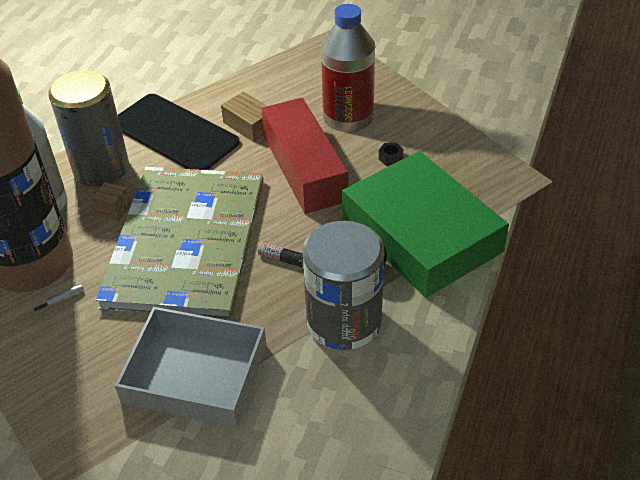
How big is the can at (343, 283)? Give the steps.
True span ≈ 12.4 cm
Edge pixels: (343, 221), (343, 349)
Span in the image = 349 - 221 = 128 px
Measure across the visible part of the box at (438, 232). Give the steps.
True span ≈ 14.9 cm
Edge pixels: (377, 173), (475, 268)
Span in the image = √((475 - 377)² + (268 - 173)²) = 136 px
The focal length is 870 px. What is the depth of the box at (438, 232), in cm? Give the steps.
Distance from the camera = focal length · true span / span in the image = 870 · 14.9 / 136 = 95.3 cm
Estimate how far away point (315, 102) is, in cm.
110.4
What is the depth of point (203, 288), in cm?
87.7
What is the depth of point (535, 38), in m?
1.189
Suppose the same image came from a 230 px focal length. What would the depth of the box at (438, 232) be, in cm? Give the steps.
Distance from the camera = focal length · true span / span in the image = 230 · 14.9 / 136 = 25.2 cm
